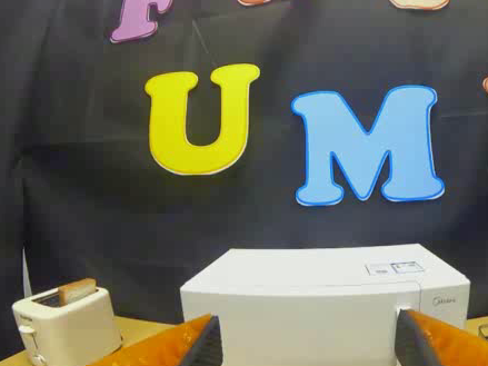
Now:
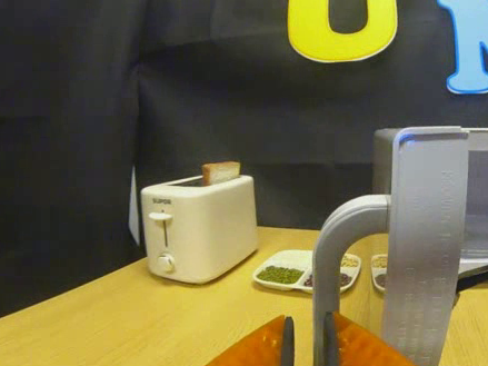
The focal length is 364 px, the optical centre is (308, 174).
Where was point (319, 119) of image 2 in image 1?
[174, 226]
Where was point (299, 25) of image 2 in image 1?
[159, 134]
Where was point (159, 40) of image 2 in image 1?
[40, 134]
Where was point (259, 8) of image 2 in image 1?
[127, 108]
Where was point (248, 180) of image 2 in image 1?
[104, 294]
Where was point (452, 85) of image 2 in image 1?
[302, 197]
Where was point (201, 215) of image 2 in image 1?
[59, 330]
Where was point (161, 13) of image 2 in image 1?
[44, 105]
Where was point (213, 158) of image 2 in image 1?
[84, 259]
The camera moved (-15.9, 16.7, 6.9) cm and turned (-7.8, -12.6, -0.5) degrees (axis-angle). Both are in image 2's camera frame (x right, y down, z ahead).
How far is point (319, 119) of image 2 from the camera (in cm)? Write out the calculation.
Same point in image 1: (174, 226)
Lens distortion: too large to triangulate
Depth ≈ 81.6 cm
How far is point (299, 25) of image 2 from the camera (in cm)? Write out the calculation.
Same point in image 1: (159, 134)
Lens distortion: too large to triangulate
Depth ≈ 81.5 cm
